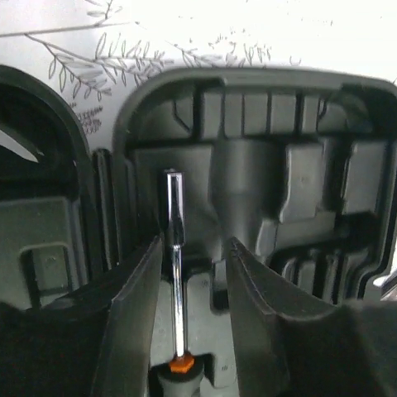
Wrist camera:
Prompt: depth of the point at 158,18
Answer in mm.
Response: 135 mm

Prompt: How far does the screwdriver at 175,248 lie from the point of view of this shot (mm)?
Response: 141 mm

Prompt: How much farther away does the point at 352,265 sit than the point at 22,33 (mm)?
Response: 51 mm

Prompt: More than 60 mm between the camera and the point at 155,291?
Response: Yes

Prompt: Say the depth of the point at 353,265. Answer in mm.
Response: 173 mm

